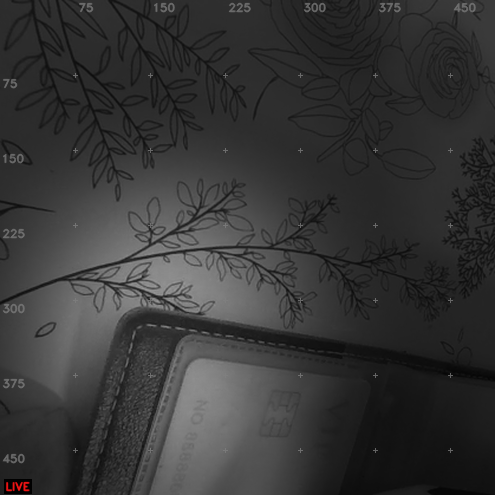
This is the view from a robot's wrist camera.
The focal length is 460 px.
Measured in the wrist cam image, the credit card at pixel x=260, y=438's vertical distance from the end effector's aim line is 2 centimetres down.
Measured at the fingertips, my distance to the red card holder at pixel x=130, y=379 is 4 centimetres.
